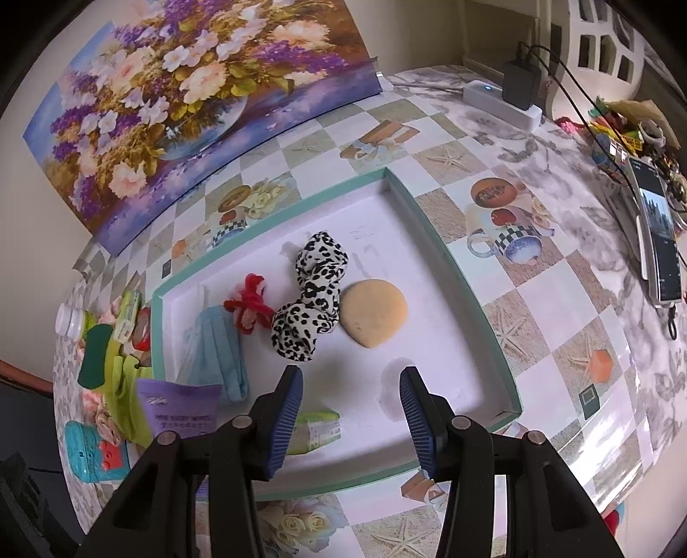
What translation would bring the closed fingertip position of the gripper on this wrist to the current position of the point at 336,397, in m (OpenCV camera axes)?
(-0.010, 0.036, 0.062)

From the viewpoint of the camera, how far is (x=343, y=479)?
165mm

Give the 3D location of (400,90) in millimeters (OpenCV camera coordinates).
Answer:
(85, -341, 317)

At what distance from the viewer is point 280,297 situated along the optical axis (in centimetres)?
23.4

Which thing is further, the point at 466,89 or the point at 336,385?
the point at 466,89

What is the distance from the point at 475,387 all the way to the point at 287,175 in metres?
0.30

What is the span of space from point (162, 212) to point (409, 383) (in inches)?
19.12

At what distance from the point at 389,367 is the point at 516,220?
0.589 ft

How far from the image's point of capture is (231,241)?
24.1 cm

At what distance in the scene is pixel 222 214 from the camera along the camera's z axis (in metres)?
0.30

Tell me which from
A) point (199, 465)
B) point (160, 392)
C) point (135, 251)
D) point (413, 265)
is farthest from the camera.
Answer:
point (135, 251)

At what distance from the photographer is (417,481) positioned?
0.16m

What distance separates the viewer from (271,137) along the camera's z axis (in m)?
0.34

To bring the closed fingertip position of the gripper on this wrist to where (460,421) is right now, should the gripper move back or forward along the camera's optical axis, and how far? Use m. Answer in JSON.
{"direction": "back", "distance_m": 0.055}

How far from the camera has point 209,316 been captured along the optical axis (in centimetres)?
21.3

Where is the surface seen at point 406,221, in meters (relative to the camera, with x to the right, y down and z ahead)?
(0.053, -0.073, 0.226)

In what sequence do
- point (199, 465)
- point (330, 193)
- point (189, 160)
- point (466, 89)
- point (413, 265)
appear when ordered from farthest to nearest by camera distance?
point (189, 160) > point (466, 89) > point (330, 193) > point (413, 265) > point (199, 465)

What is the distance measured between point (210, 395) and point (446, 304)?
7.61 inches

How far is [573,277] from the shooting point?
0.17 metres

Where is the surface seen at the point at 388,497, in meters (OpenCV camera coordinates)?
(0.030, 0.146, 0.156)

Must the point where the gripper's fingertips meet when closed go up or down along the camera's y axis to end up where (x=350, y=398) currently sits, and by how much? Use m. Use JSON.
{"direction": "down", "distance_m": 0.036}

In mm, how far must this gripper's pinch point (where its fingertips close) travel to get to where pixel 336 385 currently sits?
71

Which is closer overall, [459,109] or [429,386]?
[429,386]

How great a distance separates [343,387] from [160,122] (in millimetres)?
449

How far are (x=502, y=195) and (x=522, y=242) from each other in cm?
5.6

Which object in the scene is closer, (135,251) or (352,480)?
(352,480)

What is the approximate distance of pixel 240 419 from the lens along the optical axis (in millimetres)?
76
